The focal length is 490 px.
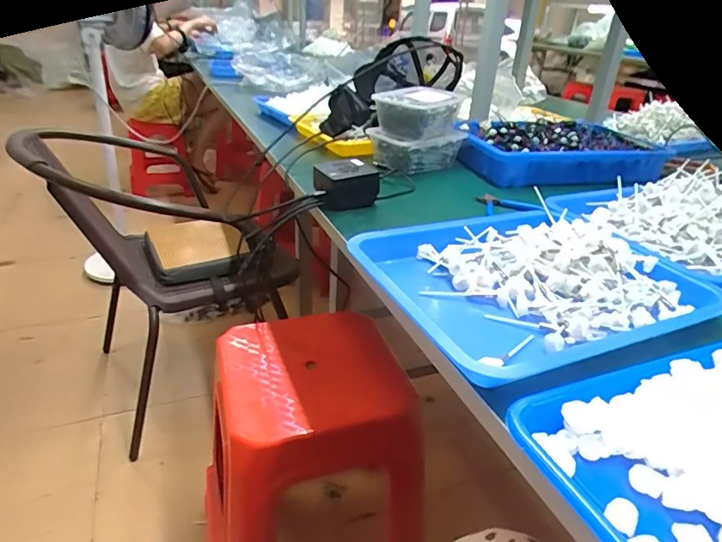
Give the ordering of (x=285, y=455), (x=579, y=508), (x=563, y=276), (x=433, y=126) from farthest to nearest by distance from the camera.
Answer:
(x=433, y=126), (x=285, y=455), (x=563, y=276), (x=579, y=508)

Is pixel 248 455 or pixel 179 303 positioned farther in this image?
pixel 179 303

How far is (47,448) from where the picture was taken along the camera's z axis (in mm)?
1219

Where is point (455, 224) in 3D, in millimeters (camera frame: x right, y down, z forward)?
(118, -58, 606)

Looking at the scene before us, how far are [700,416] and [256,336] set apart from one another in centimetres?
71.5

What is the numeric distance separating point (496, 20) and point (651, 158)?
40.9 cm

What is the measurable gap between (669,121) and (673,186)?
658 millimetres

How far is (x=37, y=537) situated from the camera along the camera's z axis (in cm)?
108.5

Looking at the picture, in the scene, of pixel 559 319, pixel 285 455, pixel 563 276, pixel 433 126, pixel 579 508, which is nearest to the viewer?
pixel 579 508

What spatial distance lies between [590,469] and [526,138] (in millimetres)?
755

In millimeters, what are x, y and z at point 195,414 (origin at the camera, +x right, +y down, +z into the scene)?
(-474, 410, 1391)

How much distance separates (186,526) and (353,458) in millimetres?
614

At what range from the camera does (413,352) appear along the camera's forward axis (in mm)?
1560

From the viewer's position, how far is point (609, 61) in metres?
1.148

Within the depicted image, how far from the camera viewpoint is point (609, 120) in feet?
4.360

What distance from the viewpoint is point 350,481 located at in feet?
3.827

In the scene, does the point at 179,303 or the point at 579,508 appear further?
the point at 179,303

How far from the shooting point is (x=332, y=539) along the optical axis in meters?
1.125

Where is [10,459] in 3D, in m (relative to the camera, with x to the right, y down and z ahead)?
(-0.861, 0.464, 1.195)

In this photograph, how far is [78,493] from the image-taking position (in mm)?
1167

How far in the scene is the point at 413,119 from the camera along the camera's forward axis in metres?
0.859

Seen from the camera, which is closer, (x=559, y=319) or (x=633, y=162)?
(x=559, y=319)

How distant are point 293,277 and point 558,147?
0.741 m
